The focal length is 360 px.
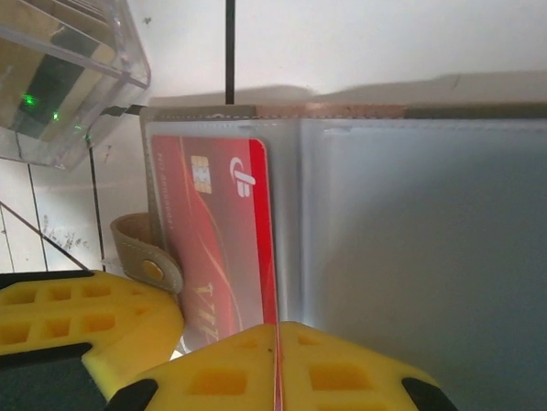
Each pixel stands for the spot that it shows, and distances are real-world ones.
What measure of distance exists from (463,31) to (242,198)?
0.202 feet

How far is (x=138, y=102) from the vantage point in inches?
5.54

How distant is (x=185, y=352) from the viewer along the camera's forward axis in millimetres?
148

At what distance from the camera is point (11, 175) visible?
10.88 inches

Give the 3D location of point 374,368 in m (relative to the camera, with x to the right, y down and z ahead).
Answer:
(0.019, 0.030, 0.067)

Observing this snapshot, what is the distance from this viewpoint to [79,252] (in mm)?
218

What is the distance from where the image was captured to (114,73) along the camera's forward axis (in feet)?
0.44

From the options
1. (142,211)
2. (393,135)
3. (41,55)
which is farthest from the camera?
(142,211)

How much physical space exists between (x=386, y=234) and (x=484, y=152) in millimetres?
25

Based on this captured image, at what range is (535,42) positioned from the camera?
0.198ft

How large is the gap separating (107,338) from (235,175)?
0.07 m

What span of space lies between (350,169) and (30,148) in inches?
6.71

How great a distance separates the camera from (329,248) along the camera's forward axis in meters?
0.09

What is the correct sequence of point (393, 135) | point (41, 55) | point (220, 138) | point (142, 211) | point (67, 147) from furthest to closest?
point (67, 147)
point (142, 211)
point (41, 55)
point (220, 138)
point (393, 135)

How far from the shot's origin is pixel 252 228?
0.10 metres

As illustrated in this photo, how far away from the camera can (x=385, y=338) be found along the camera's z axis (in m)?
0.08

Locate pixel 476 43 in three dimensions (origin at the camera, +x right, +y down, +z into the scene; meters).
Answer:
(0.037, -0.029, 0.066)

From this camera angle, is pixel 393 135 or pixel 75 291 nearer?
pixel 393 135

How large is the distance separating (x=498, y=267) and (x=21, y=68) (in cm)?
15.8

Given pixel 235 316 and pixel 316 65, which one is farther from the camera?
pixel 235 316

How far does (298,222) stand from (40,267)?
271 millimetres

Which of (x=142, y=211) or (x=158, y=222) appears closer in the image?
(x=158, y=222)

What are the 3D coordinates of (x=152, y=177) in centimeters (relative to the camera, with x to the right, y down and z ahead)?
(-4.3, -1.0, 13.0)
